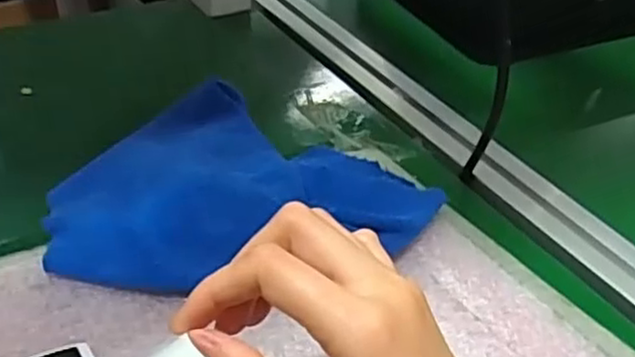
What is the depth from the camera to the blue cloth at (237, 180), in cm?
41.5
